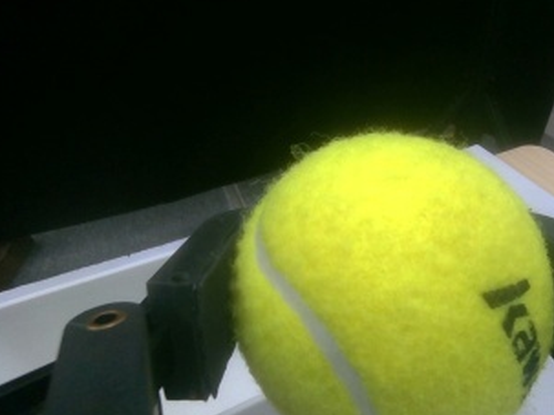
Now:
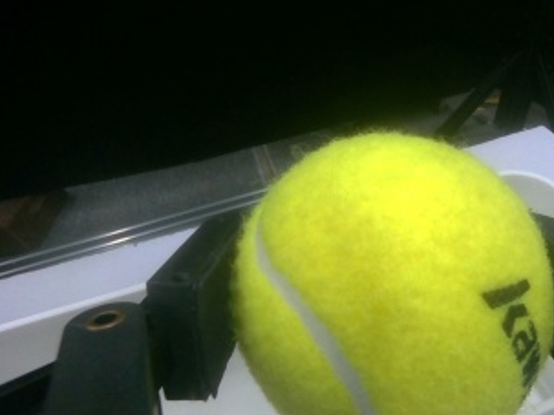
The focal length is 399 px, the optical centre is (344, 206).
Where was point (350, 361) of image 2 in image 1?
moved
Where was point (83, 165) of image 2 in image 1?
[52, 210]
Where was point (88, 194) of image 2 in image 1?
[56, 240]
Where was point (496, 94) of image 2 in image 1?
[451, 129]
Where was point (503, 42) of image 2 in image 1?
[453, 82]
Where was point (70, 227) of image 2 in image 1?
[36, 274]
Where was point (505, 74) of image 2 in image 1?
[457, 110]
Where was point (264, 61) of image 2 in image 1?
[233, 104]
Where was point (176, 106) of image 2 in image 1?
[148, 149]
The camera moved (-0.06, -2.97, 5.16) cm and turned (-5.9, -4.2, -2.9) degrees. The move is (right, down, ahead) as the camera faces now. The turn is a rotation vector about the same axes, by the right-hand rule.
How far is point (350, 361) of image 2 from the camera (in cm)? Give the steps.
In image 1: it moved, so can't triangulate
Estimated depth ≈ 6.0 cm
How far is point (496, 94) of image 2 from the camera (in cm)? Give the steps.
In image 1: (451, 129)
Lens distortion: small
With the camera's turn undone = (451, 129) rotated by (5.9, 4.2, 2.9) degrees = (491, 90)
Parallax in x = 491 - 496 = -5 px, too small to triangulate
Estimated depth ≈ 148.1 cm
